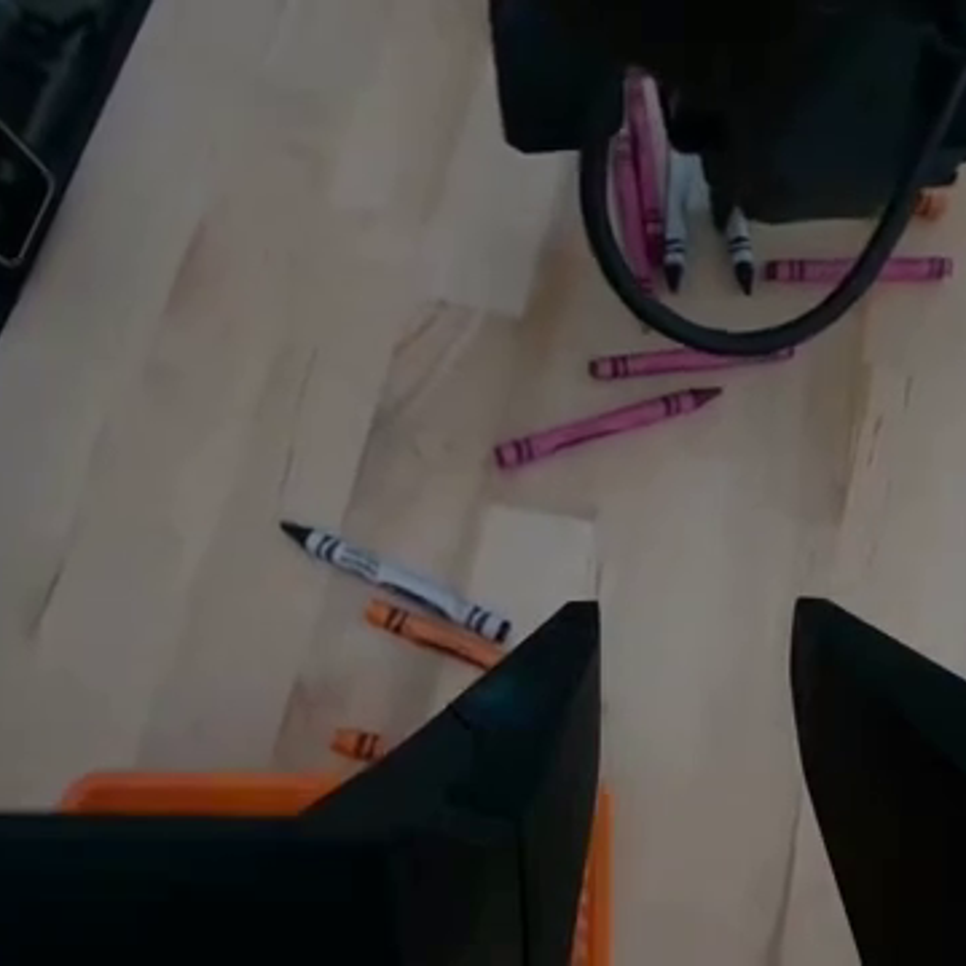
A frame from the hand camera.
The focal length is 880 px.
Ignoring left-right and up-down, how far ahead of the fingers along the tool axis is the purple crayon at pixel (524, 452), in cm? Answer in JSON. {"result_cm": 22}
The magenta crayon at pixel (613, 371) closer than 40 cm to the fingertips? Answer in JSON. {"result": true}
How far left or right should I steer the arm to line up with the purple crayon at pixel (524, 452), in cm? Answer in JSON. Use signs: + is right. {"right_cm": -4}
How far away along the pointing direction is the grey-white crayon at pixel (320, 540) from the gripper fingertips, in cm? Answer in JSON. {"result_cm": 19}
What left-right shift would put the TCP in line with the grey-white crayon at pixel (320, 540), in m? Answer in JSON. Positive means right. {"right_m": -0.11}
